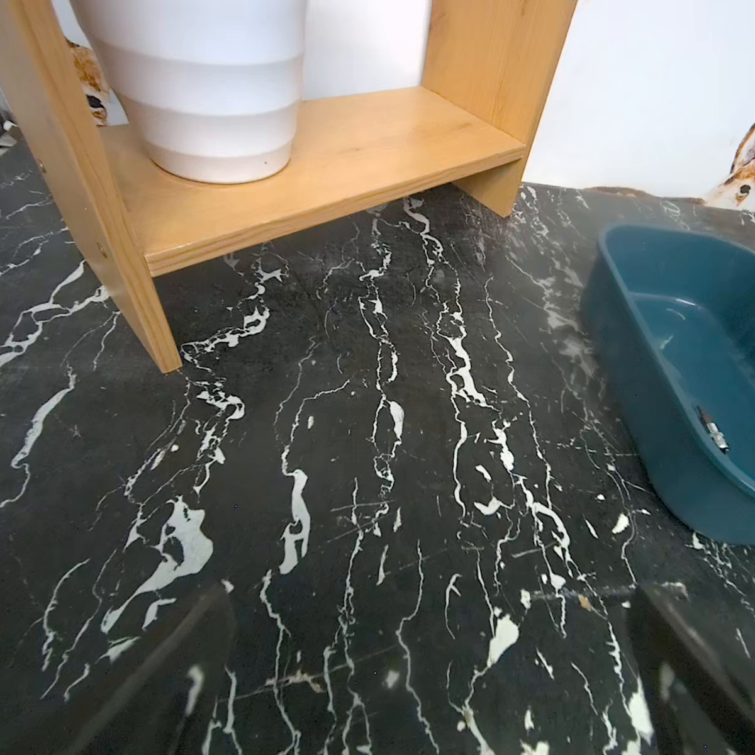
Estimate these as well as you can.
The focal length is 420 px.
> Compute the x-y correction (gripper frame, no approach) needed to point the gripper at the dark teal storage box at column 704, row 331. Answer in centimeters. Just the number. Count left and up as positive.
(-24.7, -5.8)
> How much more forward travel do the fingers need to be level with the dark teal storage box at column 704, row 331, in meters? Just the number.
0.294
